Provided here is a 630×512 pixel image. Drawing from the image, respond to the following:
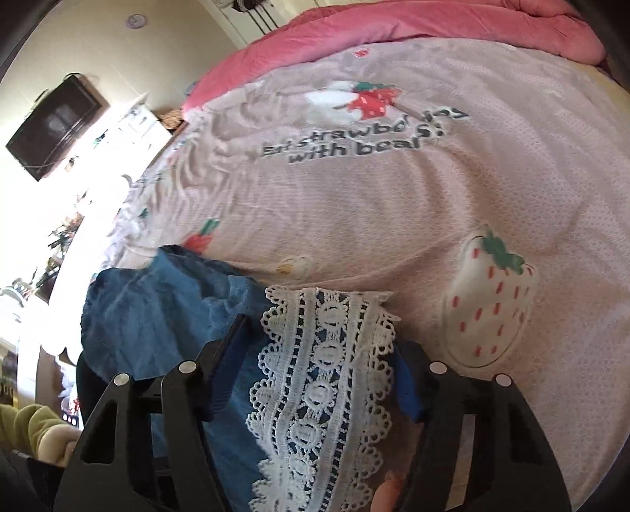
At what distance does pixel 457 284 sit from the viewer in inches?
3.95

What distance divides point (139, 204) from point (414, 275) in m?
0.665

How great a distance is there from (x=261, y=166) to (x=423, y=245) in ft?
0.732

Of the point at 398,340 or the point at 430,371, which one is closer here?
the point at 430,371

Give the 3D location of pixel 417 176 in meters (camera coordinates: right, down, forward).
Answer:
(0.078, -0.062, 0.162)

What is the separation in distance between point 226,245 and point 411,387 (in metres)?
0.215

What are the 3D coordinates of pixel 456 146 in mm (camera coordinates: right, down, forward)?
(112, -88, 150)

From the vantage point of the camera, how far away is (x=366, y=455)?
0.231ft

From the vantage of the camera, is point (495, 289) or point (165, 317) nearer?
point (495, 289)

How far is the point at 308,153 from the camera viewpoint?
24.8 cm

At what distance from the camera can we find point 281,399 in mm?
89

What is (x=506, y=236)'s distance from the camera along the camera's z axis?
0.104 m

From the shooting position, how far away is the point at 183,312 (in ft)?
0.631

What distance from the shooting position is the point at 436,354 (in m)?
0.096

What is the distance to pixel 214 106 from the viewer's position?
1.980 feet

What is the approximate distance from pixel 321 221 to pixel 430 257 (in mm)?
92

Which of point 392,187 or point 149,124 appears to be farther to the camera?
point 149,124

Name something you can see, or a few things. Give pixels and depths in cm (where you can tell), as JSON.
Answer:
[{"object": "lace hem", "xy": [326, 354]}, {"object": "wall TV", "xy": [54, 122]}, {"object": "denim", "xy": [157, 310], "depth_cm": 21.7}]
